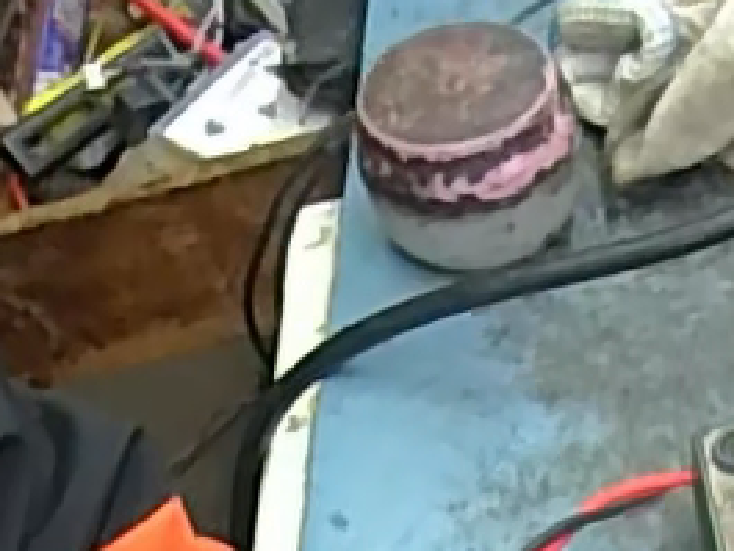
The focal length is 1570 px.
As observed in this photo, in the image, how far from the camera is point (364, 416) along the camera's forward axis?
0.42 meters

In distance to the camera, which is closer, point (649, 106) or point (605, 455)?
point (605, 455)

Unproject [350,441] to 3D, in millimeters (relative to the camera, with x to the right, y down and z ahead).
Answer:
(-4, 44, 417)

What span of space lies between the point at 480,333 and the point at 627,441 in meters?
0.06

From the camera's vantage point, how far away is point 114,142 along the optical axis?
0.81m

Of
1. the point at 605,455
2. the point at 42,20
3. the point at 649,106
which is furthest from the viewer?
the point at 42,20

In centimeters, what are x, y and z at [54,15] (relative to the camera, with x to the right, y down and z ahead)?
(-17.0, -14.2, 89.0)

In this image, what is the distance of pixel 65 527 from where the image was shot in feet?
0.99

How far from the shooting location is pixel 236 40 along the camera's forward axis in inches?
32.08

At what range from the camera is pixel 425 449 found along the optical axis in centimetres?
40.8

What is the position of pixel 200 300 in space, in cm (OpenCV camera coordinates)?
(-7.5, 1.2, 73.0)

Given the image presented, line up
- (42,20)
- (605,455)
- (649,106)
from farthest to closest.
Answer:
(42,20) → (649,106) → (605,455)

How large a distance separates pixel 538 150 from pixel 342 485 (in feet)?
0.34

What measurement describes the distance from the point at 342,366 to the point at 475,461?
51mm

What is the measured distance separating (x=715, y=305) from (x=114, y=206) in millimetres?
349

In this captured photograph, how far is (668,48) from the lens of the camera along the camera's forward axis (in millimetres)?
452

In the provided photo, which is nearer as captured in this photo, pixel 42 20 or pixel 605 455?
pixel 605 455

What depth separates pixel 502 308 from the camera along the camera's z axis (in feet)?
1.43

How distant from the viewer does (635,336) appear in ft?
1.40

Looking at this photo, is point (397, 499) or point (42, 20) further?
point (42, 20)

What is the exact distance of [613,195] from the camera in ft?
1.52

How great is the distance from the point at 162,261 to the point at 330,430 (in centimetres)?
31.0

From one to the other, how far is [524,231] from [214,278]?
30.6 cm
